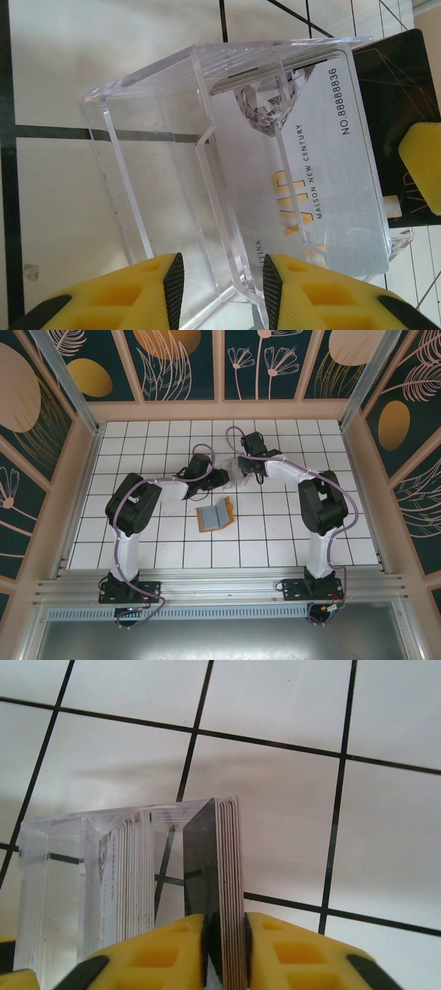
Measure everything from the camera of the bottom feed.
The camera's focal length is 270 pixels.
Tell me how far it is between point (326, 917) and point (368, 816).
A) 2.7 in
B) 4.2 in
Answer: A
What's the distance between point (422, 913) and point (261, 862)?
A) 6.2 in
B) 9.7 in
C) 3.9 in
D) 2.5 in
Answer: C
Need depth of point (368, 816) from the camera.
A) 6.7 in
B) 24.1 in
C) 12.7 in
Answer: A
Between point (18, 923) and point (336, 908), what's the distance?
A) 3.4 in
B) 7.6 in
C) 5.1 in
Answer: B
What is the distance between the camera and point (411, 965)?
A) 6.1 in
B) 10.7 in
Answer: A
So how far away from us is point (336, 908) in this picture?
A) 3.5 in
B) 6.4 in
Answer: B
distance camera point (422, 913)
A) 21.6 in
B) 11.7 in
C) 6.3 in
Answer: C
